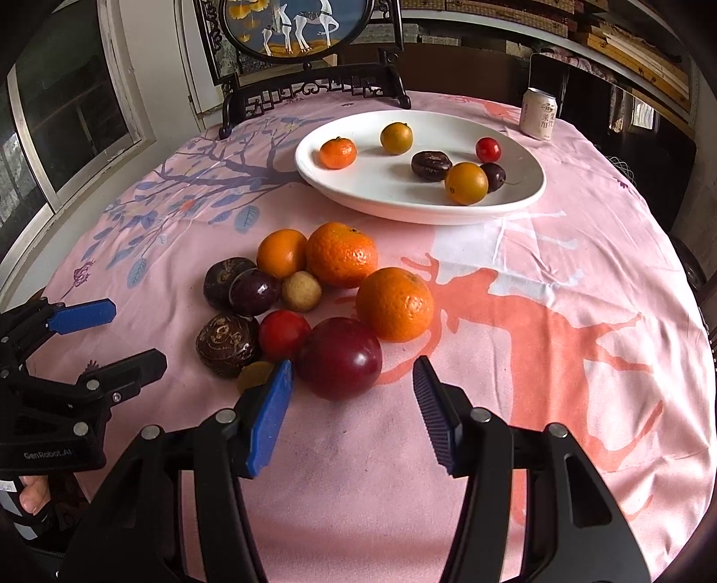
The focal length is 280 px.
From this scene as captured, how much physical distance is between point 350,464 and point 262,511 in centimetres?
5.1

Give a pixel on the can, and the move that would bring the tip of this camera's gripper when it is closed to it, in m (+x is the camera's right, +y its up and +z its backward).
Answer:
[539,115], offset (0.308, 0.335, -0.183)

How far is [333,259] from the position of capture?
155 millimetres

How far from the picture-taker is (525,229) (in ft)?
0.656

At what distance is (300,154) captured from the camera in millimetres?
243

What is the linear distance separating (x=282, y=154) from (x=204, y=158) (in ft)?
0.625

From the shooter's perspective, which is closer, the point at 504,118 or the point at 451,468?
the point at 451,468

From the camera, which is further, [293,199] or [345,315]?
[293,199]

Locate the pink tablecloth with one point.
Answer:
(560,314)

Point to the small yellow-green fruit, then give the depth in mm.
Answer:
(256, 376), 126 mm

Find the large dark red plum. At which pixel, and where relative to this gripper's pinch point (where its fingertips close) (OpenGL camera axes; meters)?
(341,357), offset (-0.007, 0.009, 0.013)

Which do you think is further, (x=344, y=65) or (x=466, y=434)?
(x=344, y=65)

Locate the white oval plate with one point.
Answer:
(341, 189)

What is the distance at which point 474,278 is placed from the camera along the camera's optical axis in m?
0.174

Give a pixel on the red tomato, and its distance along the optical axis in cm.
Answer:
(283,334), 13.6 cm

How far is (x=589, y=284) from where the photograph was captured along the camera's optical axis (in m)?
0.158

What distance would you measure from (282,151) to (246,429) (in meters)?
0.357

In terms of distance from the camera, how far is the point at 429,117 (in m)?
0.315

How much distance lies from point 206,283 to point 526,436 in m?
0.193

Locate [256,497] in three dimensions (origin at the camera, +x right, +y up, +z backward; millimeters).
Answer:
(-48, -100, -101)

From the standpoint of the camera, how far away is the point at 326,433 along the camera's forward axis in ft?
0.405

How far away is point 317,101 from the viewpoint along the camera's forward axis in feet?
1.697

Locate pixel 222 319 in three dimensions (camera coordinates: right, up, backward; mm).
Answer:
(-77, -15, -148)
